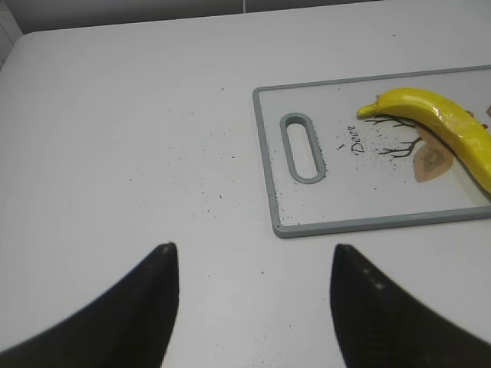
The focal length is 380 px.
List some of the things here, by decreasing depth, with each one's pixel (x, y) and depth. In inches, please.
white cutting board: [370, 182], 16.0 in
yellow banana: [463, 133], 16.0 in

